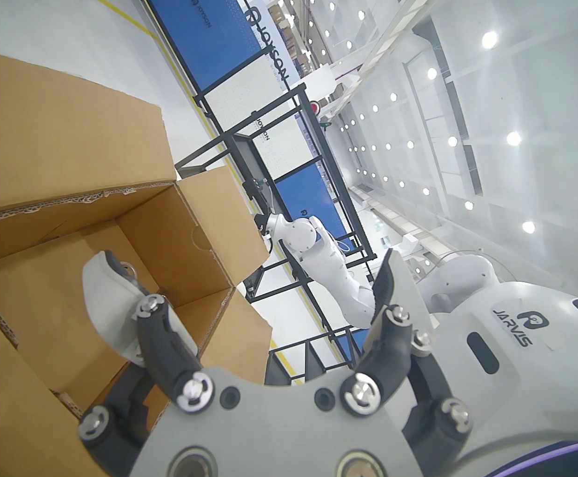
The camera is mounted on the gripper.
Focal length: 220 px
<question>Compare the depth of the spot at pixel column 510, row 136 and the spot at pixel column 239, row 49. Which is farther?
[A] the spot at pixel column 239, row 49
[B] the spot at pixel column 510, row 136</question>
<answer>B</answer>
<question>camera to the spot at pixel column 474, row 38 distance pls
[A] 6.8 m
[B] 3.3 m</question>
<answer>B</answer>
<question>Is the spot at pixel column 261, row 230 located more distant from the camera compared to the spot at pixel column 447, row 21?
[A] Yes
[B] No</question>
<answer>B</answer>
